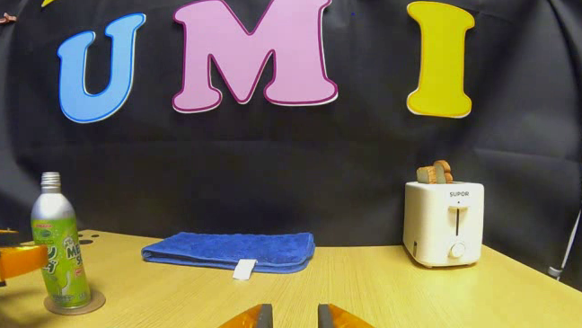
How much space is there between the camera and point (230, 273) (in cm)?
49.7

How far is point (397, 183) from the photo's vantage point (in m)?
0.64

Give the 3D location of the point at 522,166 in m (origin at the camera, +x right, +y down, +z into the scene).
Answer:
(0.535, -0.006, 0.509)

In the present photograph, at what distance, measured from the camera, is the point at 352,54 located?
59.1 centimetres

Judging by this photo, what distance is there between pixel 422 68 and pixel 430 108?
103 mm

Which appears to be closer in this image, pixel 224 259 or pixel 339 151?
pixel 224 259

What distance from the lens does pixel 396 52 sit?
0.57m

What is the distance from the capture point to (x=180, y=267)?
521 mm

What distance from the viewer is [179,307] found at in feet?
1.08

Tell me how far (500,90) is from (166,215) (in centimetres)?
92.3

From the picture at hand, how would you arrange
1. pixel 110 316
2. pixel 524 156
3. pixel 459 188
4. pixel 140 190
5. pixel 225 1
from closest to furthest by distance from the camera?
pixel 110 316
pixel 459 188
pixel 524 156
pixel 225 1
pixel 140 190

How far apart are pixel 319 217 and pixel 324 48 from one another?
44.8 centimetres

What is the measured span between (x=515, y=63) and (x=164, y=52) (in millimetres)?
873

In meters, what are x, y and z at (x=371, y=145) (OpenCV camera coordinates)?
(0.181, -0.050, 0.631)

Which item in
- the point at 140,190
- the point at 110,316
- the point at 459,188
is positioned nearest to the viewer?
the point at 110,316

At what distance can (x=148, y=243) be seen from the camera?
68.8 cm

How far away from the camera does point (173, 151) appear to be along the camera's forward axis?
2.244 feet

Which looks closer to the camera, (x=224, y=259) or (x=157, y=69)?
(x=224, y=259)

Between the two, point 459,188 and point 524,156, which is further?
point 524,156

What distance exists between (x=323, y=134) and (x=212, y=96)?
0.28 metres

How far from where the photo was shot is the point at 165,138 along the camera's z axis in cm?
68.0

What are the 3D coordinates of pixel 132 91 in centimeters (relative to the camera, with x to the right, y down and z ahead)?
(-41.9, -22.7, 66.1)

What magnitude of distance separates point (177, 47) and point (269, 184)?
0.46 meters
